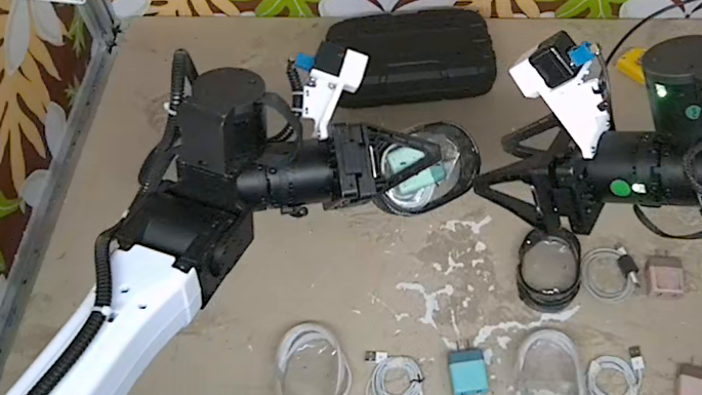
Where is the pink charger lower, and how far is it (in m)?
(697, 384), 0.855 m
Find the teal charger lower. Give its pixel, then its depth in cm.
(468, 369), 86.4 cm
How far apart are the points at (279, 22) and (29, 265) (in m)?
0.517
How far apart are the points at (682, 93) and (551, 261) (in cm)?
50.5
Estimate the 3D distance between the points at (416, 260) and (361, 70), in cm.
37.3
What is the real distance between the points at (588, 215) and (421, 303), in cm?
41.0
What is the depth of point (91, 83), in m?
1.224
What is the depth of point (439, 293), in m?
0.939
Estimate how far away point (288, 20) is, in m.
1.260
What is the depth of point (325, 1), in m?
1.253
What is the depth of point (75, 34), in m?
1.194
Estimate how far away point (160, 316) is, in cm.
50.6
